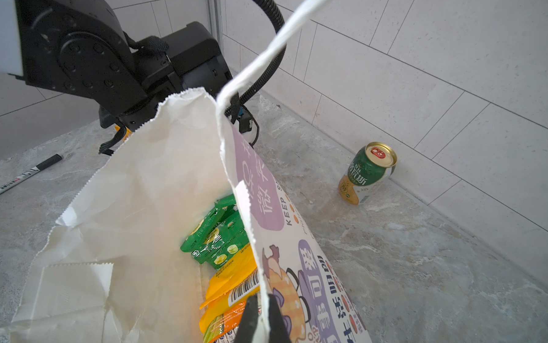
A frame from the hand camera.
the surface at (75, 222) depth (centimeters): 17.3
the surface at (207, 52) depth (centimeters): 23.2
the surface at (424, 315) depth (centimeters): 33.0
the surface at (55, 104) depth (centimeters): 48.2
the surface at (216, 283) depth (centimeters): 27.1
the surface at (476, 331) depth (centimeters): 32.6
